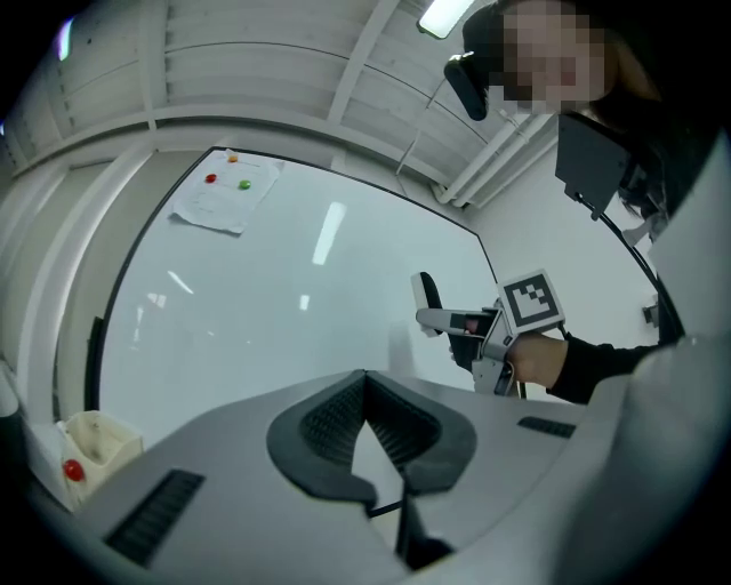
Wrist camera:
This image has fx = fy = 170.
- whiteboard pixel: [284, 307]
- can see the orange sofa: false
